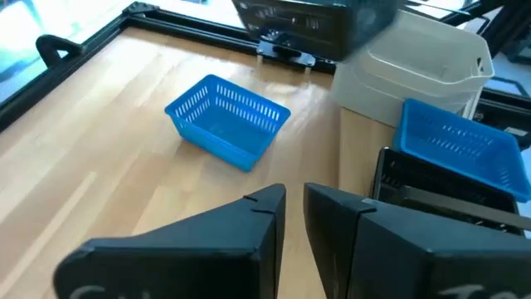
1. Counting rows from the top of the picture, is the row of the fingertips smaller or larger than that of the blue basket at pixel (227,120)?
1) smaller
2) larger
2
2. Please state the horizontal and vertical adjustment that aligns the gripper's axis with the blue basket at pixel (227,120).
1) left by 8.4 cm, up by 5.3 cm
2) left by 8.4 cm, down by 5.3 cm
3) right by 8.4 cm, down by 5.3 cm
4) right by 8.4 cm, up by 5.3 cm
2
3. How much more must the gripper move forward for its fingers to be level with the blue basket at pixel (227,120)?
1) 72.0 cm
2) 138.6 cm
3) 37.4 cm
3
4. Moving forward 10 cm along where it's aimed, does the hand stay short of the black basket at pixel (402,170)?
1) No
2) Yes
2
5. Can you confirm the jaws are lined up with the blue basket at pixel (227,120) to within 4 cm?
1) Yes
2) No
2
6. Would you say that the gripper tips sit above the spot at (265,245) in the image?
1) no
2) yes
2
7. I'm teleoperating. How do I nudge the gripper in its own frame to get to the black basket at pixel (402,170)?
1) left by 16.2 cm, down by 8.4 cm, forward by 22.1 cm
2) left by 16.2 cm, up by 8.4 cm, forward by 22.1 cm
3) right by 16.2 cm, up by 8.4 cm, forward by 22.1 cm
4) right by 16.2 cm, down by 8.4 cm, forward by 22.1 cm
4
